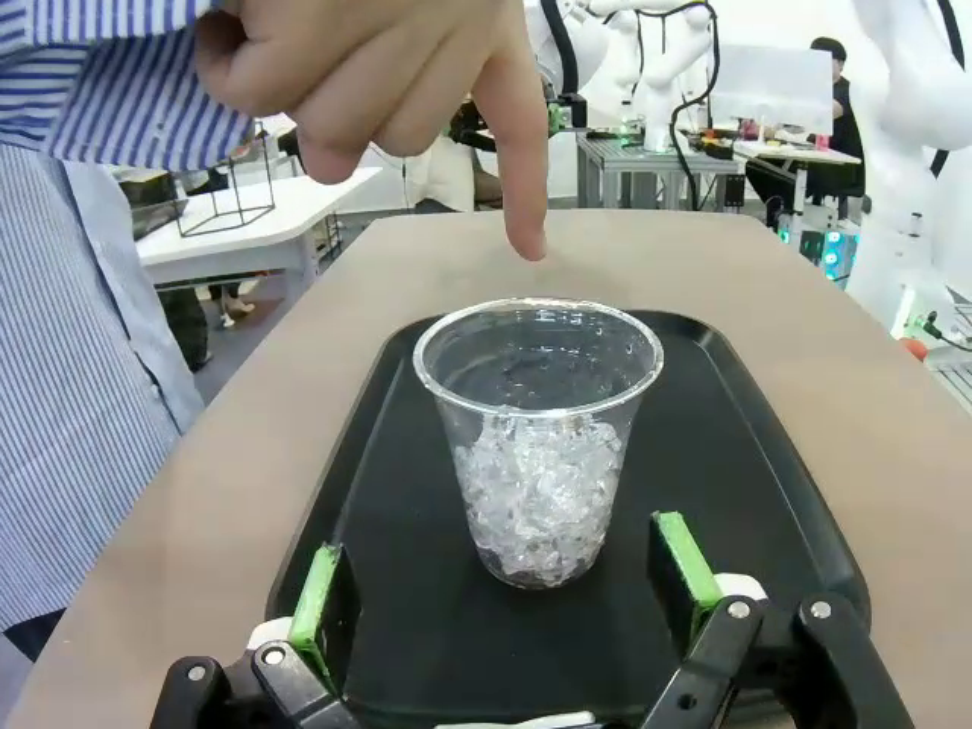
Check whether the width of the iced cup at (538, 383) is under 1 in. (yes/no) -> No.
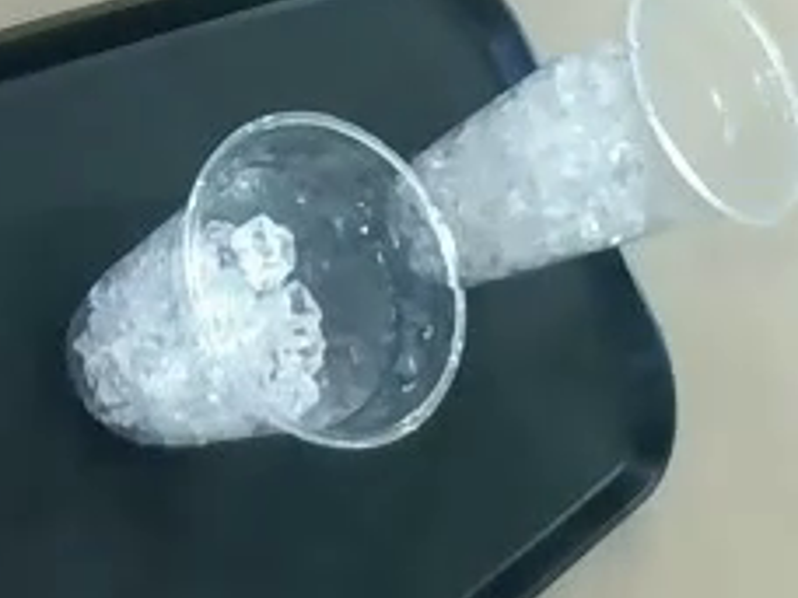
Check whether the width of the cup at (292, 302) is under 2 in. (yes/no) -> No.
